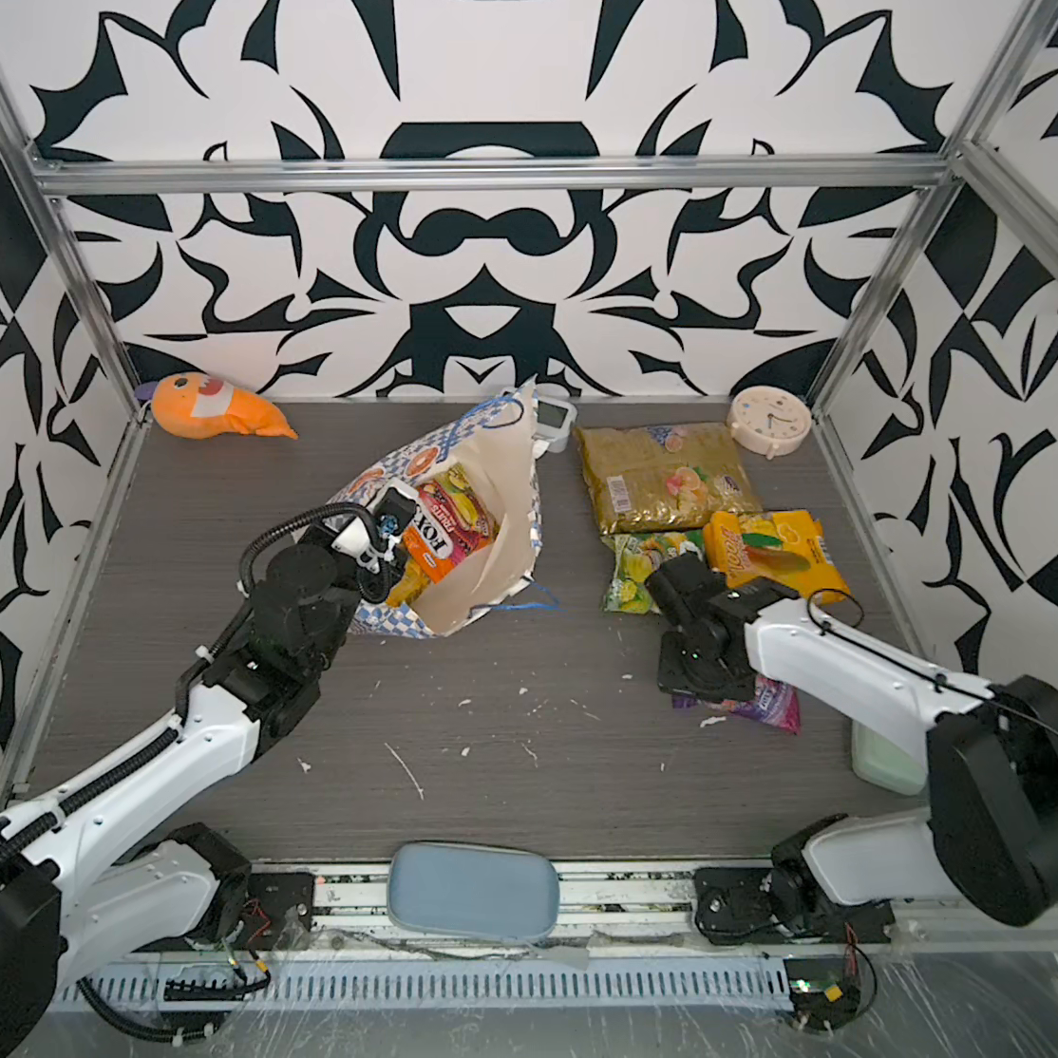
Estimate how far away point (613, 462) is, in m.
1.09
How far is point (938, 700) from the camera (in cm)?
47.5
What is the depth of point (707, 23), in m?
0.83
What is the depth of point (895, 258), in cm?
103.9
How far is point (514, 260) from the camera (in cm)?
107.5
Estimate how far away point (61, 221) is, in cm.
100.1
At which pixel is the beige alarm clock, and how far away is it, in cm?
(768, 421), 117.6 cm
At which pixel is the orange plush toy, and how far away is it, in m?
(183, 406), 1.118 m
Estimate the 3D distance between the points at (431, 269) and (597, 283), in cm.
25.9
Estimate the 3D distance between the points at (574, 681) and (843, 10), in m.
0.86
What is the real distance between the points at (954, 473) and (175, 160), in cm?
111.2
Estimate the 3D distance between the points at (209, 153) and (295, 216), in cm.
13.4
